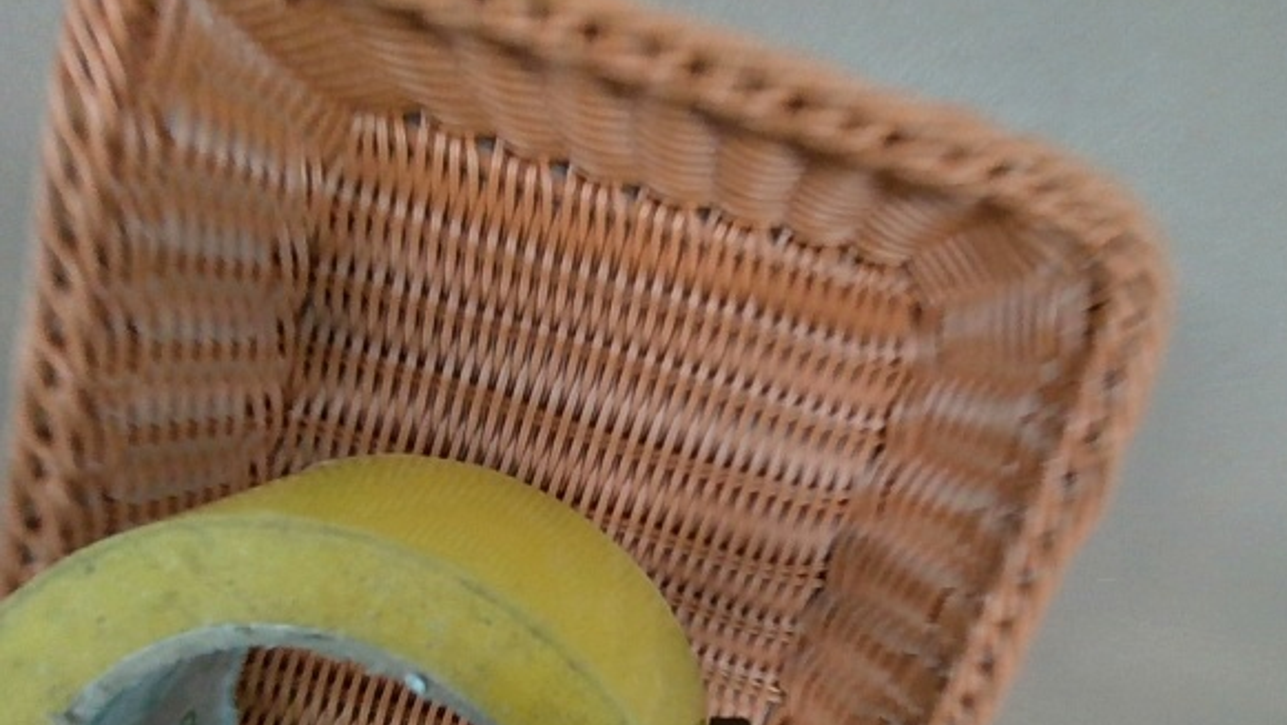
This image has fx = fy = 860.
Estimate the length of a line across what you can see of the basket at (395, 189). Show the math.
Actual size: about 24.4 cm
Edges: (40, 204), (1089, 522)
Size in pixels = sqrt((1089 - 40)^2 + (522 - 204)^2) = 1096 px
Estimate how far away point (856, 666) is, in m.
0.241
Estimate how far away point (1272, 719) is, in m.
0.280
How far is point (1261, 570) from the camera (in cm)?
26.6
